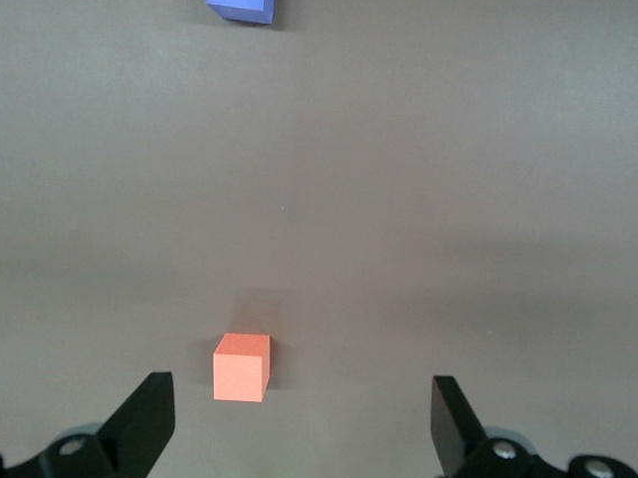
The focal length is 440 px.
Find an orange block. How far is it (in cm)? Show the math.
Position in the image: (240, 363)
Edge pixels: (241, 333), (241, 400)
Span in the image = 400 - 333 = 67 px
Physical span ≈ 8.3 cm
Distance from the camera = focal length * physical span / span in the image = 440 * 8.3 / 67 = 54.5 cm
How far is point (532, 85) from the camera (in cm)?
51.5
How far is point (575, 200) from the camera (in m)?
0.54
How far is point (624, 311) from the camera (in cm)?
57.5
